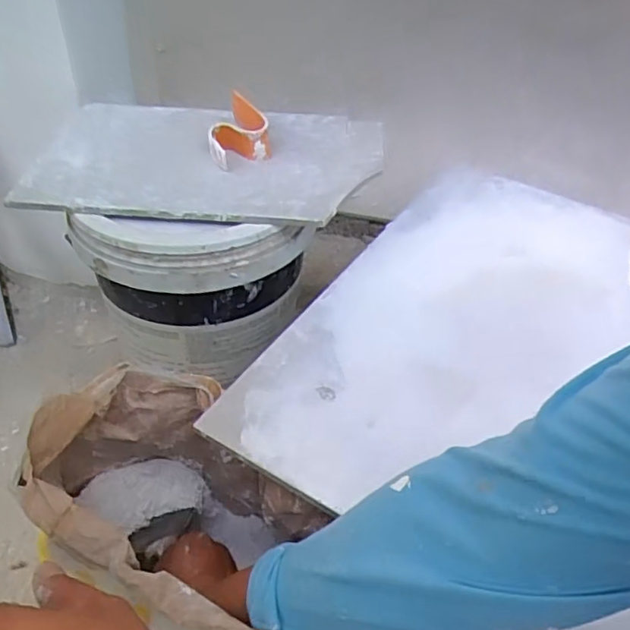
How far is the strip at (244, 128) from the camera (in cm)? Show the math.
Edge pixels: (235, 90), (225, 170)
Actual size: about 10.1 cm
Apparent size = sqrt((235 - 225)^2 + (170 - 90)^2) = 81 px
Focal length: about 590 px
Distance = focal length * actual size / apparent size = 590 * 10.1 / 81 = 73.6 cm
